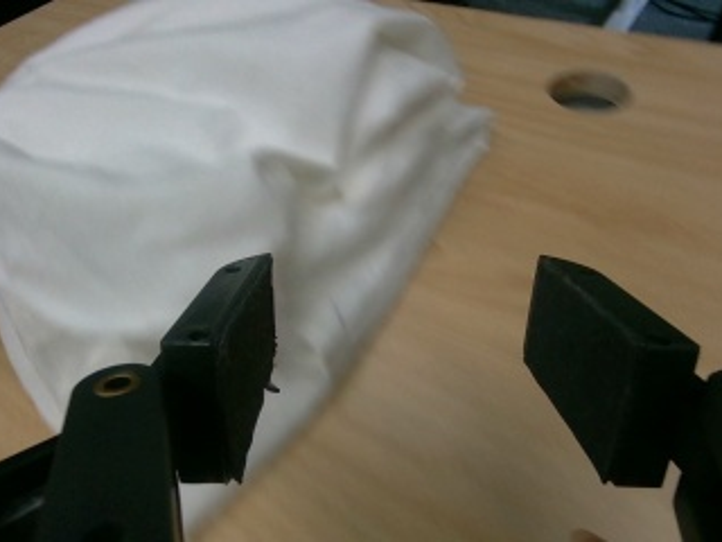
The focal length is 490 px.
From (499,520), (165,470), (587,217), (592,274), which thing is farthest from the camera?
(587,217)

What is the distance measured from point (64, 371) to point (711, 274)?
0.28 metres

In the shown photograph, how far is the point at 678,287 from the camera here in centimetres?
21.8

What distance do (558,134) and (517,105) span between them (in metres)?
0.04

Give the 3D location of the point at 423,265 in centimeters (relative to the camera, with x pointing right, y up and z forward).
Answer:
(3.0, 0.3, 23.9)

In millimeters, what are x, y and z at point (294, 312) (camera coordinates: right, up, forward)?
(-29, -18, 215)

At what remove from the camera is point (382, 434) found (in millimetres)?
187

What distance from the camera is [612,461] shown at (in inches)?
2.92

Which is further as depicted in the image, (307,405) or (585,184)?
(585,184)

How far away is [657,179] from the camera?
0.863 feet

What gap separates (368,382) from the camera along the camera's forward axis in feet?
0.66

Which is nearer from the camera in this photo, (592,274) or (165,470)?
(165,470)

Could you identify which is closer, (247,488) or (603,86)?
(247,488)

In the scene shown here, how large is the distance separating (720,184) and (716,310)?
0.09m

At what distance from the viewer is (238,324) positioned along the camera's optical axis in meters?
0.08

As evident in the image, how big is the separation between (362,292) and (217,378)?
0.507ft

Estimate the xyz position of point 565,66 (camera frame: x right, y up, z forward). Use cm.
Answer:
(14.4, 14.4, 34.7)

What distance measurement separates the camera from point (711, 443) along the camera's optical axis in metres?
0.06

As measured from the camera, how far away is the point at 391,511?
17.0 cm

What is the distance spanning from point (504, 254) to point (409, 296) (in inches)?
2.07

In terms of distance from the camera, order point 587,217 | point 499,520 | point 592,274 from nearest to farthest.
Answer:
point 592,274, point 499,520, point 587,217

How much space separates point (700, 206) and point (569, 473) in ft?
0.53

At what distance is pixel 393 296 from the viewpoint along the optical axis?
228mm
